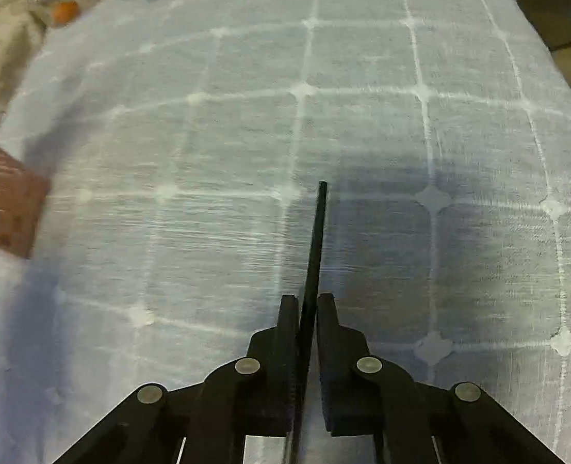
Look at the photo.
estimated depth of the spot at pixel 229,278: 0.151m.
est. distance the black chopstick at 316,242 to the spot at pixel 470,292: 0.075m.
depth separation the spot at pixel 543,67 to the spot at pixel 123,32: 0.105m.
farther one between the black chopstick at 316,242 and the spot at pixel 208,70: The spot at pixel 208,70.
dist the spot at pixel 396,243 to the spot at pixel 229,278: 0.080m.
